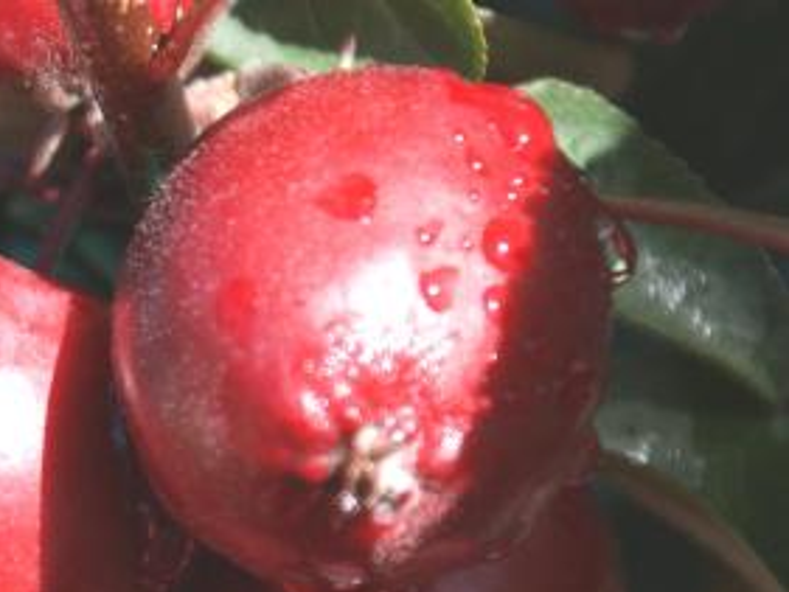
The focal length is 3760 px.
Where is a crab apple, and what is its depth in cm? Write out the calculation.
Position in the image: (366, 332)
Edge pixels: (265, 579), (467, 85)
Size in pixels = √((467 − 265)² + (579 − 85)²) = 534 px
Actual size ≈ 3.2 cm
Distance from the camera = focal length × actual size / size in pixels = 3760 × 3.2 / 534 = 22.5 cm
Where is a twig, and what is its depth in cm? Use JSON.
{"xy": [68, 211], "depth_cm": 25.6}
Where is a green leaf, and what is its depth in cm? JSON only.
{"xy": [1, 223], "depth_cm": 30.2}
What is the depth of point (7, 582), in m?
0.240
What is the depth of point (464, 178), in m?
0.227
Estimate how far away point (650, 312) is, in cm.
25.4
